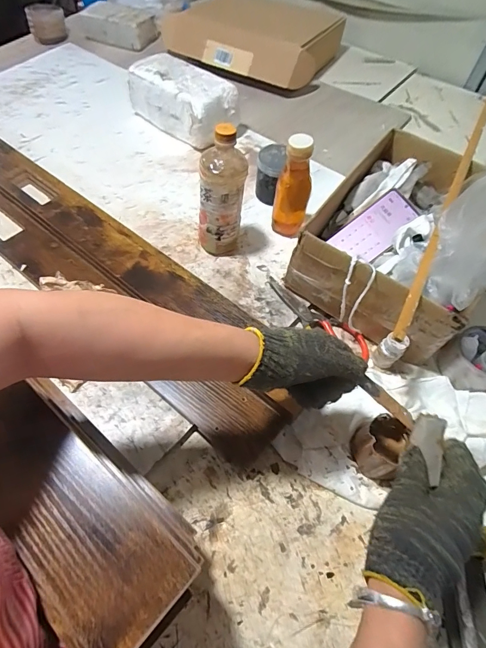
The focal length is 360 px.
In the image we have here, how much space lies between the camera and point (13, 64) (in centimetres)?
106.4

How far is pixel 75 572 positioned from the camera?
0.24 meters

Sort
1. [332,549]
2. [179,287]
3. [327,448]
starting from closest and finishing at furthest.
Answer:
[332,549] → [327,448] → [179,287]

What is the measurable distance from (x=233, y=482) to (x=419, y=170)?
1.879 ft

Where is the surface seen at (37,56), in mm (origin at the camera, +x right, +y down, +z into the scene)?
(-606, -769, 1070)

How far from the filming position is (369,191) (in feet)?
2.07

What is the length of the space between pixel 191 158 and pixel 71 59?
2.029ft

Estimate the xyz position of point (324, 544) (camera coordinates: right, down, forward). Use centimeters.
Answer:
(9.4, 26.7, 42.5)

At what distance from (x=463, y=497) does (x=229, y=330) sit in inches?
9.49

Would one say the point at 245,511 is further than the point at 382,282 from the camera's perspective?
No

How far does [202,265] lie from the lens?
0.65 metres

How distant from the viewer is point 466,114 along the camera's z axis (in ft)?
3.29

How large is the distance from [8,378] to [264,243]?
0.52 metres

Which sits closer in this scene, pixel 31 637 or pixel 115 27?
pixel 31 637

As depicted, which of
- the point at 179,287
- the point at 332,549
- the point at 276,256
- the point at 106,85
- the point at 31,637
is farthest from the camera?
the point at 106,85

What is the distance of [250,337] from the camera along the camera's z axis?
33.3cm

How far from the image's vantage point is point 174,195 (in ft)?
2.46

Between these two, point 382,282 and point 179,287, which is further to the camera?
point 179,287

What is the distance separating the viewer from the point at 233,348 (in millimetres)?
325

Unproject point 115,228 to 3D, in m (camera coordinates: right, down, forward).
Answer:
(-0.226, -0.160, 0.629)

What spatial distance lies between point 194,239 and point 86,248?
193 mm

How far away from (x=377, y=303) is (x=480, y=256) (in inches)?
5.11

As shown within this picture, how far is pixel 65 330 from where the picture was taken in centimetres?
25.9
